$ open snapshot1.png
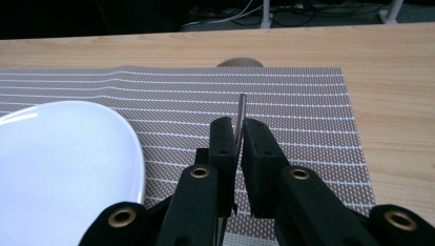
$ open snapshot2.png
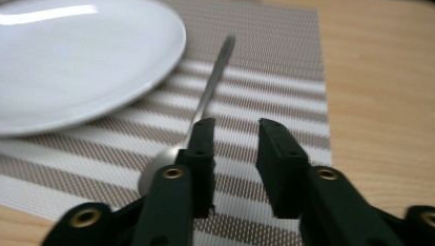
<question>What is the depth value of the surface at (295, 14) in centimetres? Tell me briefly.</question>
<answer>Depth: 28.3 cm.</answer>
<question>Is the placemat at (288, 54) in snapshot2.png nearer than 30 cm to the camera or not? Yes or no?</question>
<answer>yes</answer>
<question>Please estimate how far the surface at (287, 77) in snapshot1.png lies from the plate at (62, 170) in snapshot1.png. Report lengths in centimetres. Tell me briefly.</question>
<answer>About 19.4 cm, straight-line.</answer>
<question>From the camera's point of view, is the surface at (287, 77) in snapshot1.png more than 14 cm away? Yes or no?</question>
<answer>yes</answer>
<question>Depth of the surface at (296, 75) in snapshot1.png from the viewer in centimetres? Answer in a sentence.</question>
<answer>The camera is 20.4 cm from the surface at (296, 75) in snapshot1.png.</answer>
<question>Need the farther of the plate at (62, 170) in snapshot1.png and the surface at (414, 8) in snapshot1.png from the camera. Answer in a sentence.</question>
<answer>That would be the surface at (414, 8) in snapshot1.png.</answer>
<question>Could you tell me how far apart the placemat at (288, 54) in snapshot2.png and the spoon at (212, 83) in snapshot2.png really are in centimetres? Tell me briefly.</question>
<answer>Roughly 8.8 cm in a straight line.</answer>
